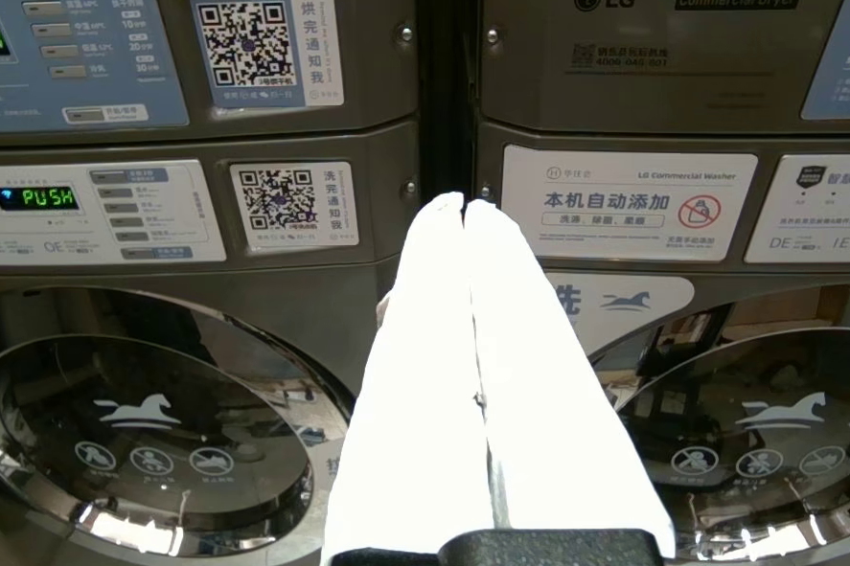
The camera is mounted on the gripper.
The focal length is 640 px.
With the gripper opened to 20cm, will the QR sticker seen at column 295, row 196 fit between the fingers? Yes
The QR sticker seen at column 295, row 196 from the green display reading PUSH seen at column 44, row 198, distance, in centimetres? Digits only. 21.8
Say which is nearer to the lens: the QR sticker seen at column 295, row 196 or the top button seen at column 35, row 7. top button
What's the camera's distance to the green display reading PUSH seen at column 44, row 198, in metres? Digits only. 0.549
